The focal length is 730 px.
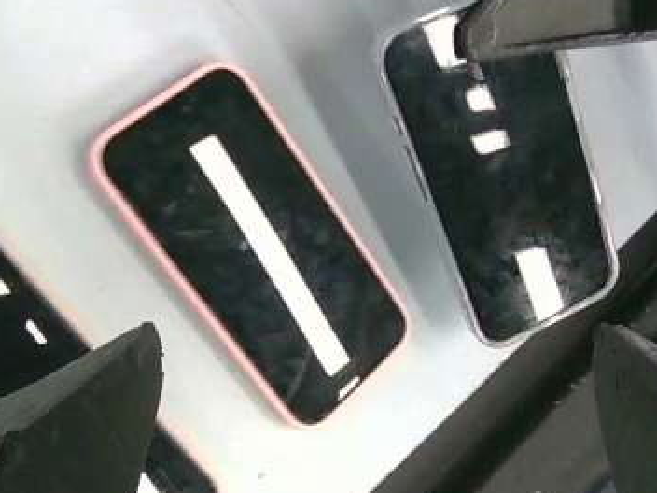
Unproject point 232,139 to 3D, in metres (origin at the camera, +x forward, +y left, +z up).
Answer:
(0.300, 0.038, 0.043)

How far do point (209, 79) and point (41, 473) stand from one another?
220 mm

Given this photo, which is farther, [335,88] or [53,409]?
[335,88]

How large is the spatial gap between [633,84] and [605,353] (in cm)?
34.5

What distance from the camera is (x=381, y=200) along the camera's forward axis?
0.345m

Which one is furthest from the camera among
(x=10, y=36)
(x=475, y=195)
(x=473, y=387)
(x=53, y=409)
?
(x=473, y=387)

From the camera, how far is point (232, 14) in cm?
31.3

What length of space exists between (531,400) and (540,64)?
18.8cm

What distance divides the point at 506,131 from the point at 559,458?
0.196m

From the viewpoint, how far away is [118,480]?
0.126 meters

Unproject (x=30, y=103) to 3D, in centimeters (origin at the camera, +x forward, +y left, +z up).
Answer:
(27.5, 10.8, 5.2)

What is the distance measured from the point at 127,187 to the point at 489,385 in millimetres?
208

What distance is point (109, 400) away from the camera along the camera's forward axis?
0.123 m

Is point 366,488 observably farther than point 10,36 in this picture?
Yes

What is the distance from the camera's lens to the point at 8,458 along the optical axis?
91 millimetres

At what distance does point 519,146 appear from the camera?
297mm

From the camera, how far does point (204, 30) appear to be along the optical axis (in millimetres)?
307

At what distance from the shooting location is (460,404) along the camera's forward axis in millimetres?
365

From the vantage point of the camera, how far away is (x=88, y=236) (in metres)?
0.283

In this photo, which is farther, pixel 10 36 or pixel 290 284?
pixel 290 284

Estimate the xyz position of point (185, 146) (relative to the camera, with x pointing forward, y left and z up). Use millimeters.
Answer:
(291, 55, 39)

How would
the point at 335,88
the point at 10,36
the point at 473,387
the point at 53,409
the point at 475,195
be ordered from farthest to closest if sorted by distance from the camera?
the point at 473,387 > the point at 335,88 > the point at 475,195 > the point at 10,36 > the point at 53,409

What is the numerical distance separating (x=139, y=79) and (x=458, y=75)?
0.412ft
